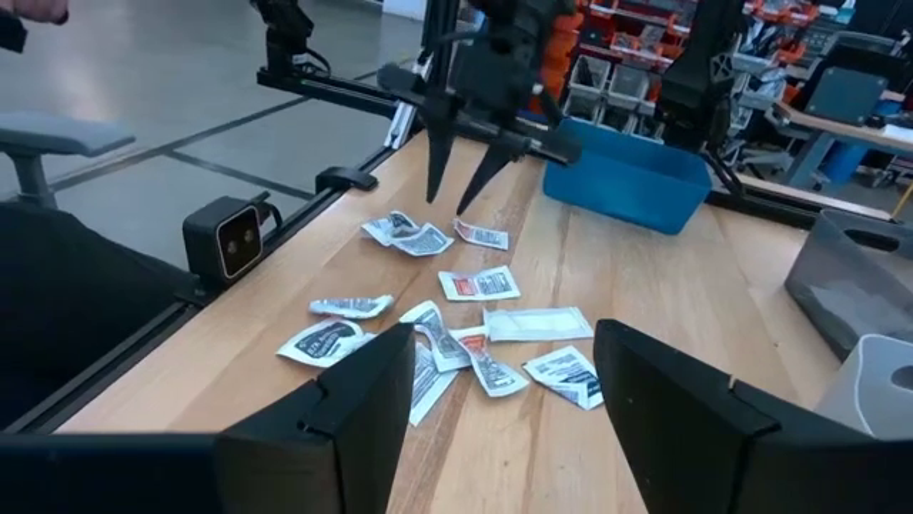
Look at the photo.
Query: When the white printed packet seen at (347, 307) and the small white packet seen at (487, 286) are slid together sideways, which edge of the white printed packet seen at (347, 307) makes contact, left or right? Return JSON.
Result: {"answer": "right"}
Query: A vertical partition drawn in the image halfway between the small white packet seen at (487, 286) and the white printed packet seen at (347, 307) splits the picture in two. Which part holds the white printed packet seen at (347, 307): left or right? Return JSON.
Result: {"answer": "left"}
